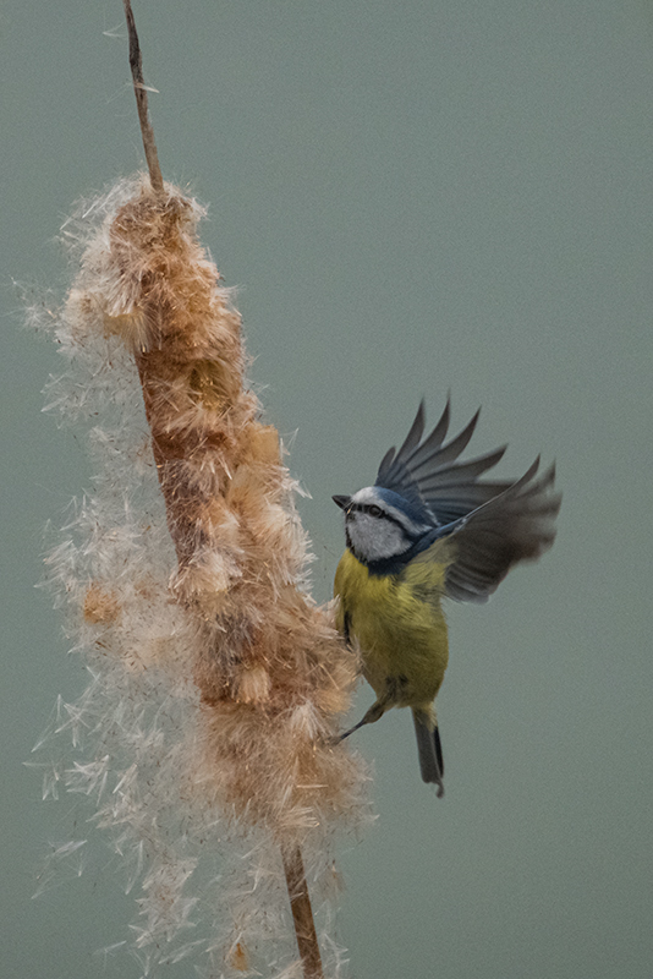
how long is the blue tit at 428,563
Answer:
12.0 cm
